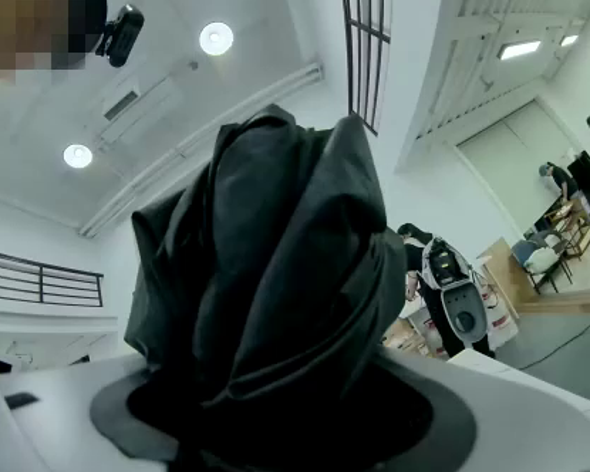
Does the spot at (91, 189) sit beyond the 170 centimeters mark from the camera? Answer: Yep.
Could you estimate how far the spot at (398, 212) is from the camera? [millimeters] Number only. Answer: 2770
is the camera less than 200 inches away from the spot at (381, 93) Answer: Yep.
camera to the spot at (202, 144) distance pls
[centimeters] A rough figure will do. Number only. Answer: 364
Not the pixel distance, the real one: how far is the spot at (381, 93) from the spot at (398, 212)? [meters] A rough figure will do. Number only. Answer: 1.58
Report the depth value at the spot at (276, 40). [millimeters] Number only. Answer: 2792
